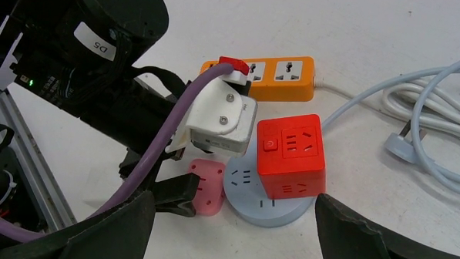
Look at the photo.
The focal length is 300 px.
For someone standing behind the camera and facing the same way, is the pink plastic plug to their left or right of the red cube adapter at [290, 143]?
left
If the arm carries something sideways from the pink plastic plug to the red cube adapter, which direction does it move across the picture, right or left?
right
